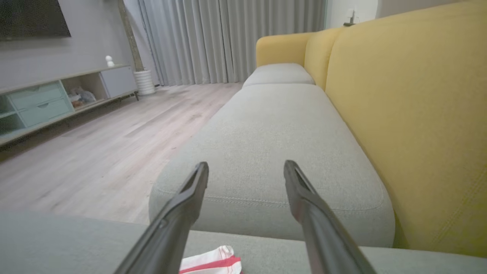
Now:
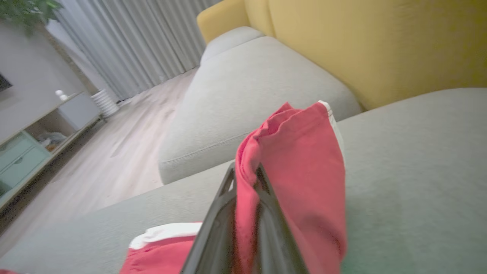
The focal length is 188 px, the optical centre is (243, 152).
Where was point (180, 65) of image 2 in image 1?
[225, 75]
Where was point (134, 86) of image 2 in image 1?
[176, 77]
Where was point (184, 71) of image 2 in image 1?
[226, 82]
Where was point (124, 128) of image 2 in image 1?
[150, 112]
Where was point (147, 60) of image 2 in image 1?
[197, 59]
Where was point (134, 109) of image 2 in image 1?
[167, 99]
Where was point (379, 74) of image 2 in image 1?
[433, 201]
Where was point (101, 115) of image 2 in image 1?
[136, 91]
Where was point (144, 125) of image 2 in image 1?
[168, 118]
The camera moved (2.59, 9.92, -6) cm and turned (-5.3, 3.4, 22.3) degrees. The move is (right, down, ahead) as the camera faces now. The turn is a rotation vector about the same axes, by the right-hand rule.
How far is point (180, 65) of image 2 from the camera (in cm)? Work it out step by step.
Same point in image 1: (225, 75)
Lens distortion: small
Corrected for the turn = (225, 75) rotated by (5.3, -3.4, -22.3) degrees = (180, 69)
Disparity in y = 69 - 65 = 4 px, too small to triangulate
Depth by eye ≈ 322.4 cm
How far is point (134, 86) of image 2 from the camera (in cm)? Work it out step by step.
Same point in image 1: (176, 77)
Lens distortion: small
Corrected for the turn = (176, 77) rotated by (5.3, -3.4, -22.3) degrees = (132, 90)
Disparity in y = 90 - 86 = 4 px, too small to triangulate
Depth by eye ≈ 335.3 cm
